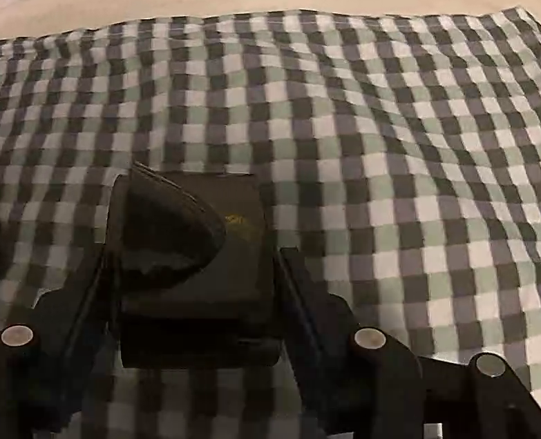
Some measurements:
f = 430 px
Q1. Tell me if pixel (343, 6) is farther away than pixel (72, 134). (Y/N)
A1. Y

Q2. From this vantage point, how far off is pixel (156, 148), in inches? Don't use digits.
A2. Seven inches

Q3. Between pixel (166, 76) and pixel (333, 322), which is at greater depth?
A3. Pixel (166, 76)

